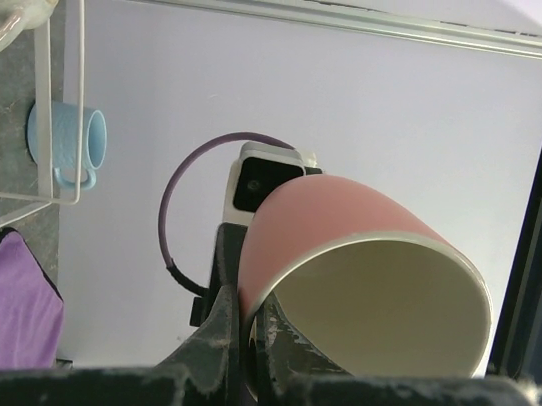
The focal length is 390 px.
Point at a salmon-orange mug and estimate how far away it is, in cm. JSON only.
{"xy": [370, 284], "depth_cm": 16.9}
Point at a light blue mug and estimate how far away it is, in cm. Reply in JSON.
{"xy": [63, 112], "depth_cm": 56.2}
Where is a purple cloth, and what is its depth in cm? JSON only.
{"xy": [10, 329], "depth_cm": 54.9}
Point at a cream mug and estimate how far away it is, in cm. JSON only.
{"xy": [16, 15], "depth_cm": 29.6}
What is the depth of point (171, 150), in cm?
74.5
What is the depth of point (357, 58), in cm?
72.8
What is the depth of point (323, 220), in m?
0.12
